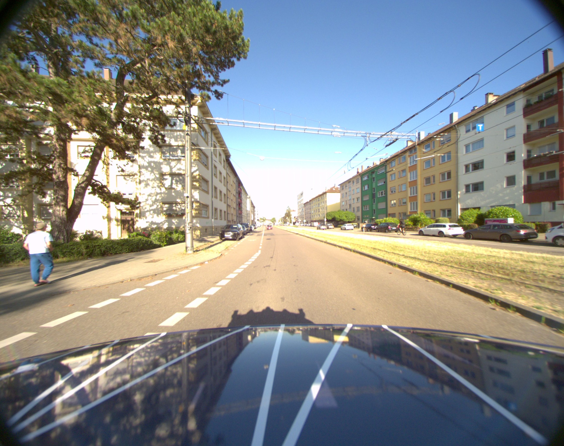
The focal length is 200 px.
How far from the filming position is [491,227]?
16.4 m

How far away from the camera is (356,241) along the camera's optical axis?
12.6m

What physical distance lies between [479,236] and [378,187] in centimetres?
3354

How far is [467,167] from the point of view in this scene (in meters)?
27.8

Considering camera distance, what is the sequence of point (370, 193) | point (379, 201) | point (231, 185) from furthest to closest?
point (370, 193) > point (379, 201) > point (231, 185)

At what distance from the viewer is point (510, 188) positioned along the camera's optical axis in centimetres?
2248

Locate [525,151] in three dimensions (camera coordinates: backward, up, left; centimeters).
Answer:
(-2150, 803, -2635)

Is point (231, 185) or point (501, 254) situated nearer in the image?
point (501, 254)

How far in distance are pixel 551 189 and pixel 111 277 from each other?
34778 mm

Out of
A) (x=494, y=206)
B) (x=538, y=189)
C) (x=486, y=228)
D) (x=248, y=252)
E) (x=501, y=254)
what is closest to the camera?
(x=501, y=254)

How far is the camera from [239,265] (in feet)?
27.4

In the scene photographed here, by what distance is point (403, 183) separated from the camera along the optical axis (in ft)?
132

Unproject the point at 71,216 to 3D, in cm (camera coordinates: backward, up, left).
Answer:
(-1078, 48, 1150)

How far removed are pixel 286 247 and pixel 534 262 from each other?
11.0 meters

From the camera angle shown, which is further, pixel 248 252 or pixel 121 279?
pixel 248 252

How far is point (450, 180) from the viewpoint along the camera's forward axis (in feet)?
97.8

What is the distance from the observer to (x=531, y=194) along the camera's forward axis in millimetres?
20713

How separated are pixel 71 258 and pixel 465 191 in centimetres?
4011

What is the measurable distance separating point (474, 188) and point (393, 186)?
16.9m

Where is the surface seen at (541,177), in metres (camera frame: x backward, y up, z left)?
(-21.23, 5.15, -27.75)

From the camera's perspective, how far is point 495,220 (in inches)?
778

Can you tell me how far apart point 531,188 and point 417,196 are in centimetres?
1535

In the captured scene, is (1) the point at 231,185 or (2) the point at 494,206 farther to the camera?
(1) the point at 231,185
